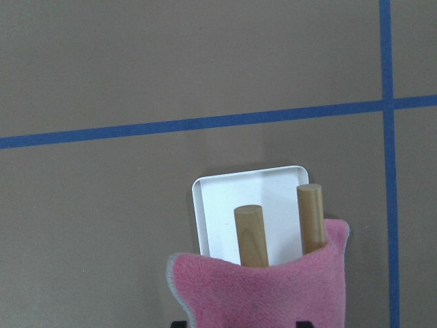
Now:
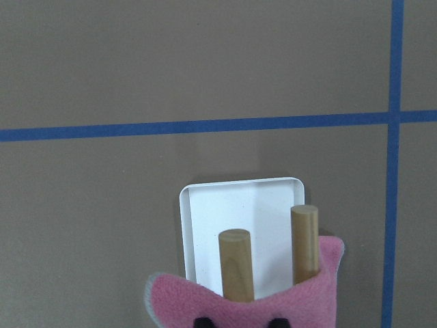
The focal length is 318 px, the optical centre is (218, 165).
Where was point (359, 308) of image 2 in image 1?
[367, 287]
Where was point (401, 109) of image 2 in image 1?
[395, 97]
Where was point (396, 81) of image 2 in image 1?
[388, 71]
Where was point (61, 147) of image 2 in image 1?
[80, 149]
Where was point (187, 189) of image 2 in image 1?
[199, 182]
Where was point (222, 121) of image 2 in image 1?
[228, 117]
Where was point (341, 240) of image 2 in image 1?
[345, 222]
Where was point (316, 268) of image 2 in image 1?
[323, 241]
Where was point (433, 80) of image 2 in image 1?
[423, 67]
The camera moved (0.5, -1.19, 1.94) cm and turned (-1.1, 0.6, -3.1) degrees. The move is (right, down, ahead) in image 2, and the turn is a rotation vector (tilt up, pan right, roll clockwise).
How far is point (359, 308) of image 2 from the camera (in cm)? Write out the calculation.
Same point in image 1: (367, 287)
Lens distortion: small
Without the rotation = (367, 287) rotated by (1.1, -0.6, 3.1) degrees = (355, 287)
Shift in y = 287 - 308 = -21 px
Pixels from centre = 287 - 165 = 122 px
Depth = (focal length * move down - pixels from centre * move ahead) / shift = (318 * (-1.19) - 122 * 1.94) / (-21) = (-378.42 - 236.68) / (-21) = -615.1 / (-21) = 29.3 cm
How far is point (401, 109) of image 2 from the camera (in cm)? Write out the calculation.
Same point in image 1: (395, 97)
Lens distortion: small
Without the rotation = (395, 97) rotated by (1.1, -0.6, 3.1) degrees = (395, 101)
Shift in y = 101 - 109 = -8 px, too small to triangulate
Estimated depth ~ 27.0 cm
